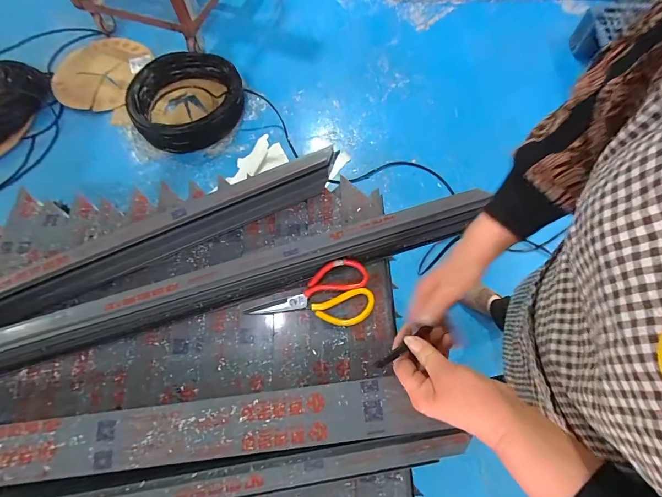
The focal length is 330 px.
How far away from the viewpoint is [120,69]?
5.123 ft

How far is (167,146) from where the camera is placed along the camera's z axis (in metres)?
1.337

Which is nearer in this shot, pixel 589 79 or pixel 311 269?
pixel 589 79

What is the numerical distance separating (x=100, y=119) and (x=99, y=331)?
1.292 meters

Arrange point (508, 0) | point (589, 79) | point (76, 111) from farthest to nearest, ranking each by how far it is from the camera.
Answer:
point (508, 0)
point (76, 111)
point (589, 79)

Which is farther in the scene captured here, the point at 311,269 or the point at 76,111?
the point at 76,111

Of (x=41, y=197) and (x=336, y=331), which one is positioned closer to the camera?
(x=336, y=331)

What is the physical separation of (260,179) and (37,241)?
1.433 ft

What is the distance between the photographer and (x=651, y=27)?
0.865 feet

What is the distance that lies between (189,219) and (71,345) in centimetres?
26.8

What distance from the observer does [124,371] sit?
0.526 m

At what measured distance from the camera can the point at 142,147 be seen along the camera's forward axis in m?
1.377

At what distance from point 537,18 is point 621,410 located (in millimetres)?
2012

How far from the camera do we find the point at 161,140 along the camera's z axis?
130.8 centimetres

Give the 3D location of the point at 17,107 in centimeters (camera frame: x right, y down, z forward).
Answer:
(-130.0, -58.3, 137.6)

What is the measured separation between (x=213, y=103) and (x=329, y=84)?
0.533 metres

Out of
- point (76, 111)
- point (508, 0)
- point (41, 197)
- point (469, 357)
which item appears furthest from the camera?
point (508, 0)

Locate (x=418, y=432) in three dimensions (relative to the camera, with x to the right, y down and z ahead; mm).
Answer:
(111, 234, 422)

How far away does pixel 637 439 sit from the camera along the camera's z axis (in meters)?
0.193

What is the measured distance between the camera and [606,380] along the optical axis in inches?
8.37

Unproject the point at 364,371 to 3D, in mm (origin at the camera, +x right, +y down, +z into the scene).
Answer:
(53, 191, 518)

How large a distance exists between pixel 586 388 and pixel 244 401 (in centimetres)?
37.6

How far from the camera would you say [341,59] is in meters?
1.592
